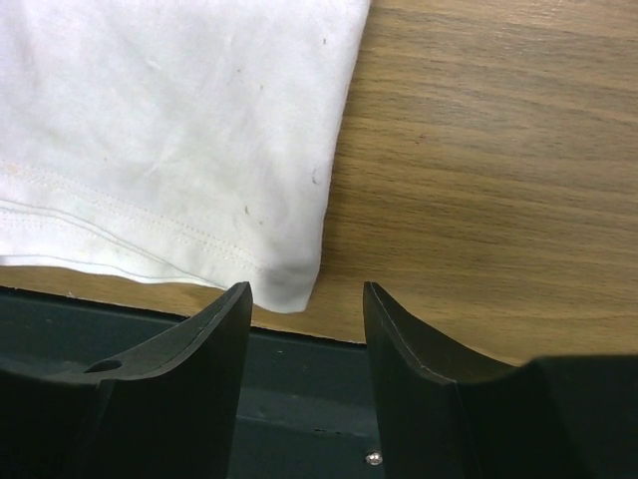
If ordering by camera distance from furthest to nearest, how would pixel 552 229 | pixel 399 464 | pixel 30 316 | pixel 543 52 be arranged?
pixel 30 316, pixel 552 229, pixel 543 52, pixel 399 464

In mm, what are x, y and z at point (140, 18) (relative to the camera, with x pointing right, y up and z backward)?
(-61, 75, -130)

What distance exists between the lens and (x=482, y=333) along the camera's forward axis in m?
0.184

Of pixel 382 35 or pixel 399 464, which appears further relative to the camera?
pixel 382 35

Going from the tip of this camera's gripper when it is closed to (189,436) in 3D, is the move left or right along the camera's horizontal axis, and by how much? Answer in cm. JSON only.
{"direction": "left", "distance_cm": 2.2}

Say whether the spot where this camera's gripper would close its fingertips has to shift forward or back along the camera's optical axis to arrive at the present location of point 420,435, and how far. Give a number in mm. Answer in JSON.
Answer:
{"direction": "back", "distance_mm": 82}

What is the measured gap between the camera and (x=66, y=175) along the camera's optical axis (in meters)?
0.159

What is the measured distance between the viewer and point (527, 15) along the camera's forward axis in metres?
0.124

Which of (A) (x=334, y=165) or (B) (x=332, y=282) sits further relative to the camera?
(B) (x=332, y=282)

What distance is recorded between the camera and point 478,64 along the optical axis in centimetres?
13.2

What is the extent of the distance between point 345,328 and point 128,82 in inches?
5.44

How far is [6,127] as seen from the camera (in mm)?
150

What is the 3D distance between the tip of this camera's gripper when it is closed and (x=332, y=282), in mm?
31

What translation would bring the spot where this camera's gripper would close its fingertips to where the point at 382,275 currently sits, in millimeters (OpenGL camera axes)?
(33, 4, -25)

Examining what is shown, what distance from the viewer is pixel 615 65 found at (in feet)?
0.422

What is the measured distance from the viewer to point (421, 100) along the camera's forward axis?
13.9 centimetres

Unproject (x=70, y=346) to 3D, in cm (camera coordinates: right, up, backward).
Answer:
(-13.8, -5.8, -21.3)

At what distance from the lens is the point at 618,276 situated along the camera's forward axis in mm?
164

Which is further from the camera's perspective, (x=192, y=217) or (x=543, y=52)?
(x=192, y=217)

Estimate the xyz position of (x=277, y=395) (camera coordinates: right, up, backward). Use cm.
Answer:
(-2.4, -8.5, -21.5)

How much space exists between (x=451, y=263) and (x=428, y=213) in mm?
27

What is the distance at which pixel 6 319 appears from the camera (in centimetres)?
20.8

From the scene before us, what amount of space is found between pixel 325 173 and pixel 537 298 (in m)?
0.111

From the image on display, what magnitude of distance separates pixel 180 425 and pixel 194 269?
0.095m

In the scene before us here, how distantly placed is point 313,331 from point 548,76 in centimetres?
14.3

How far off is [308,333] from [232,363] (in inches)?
3.02

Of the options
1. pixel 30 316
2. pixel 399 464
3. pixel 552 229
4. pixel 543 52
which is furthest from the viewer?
pixel 30 316
